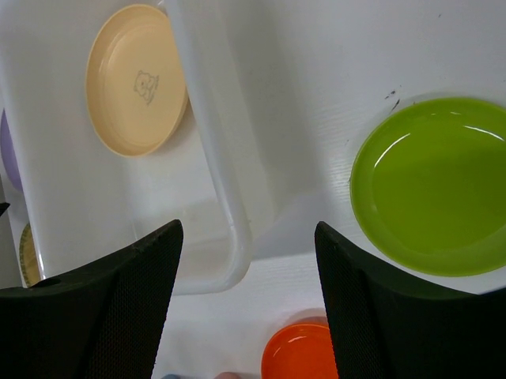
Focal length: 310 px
in this photo, which way does the lime green plate @ (x=428, y=189) have to slide to end up at the orange plate @ (x=299, y=351): right or left? Left.
with the orange plate @ (x=299, y=351) as reference, is the lime green plate @ (x=428, y=189) up or down in the image Up.
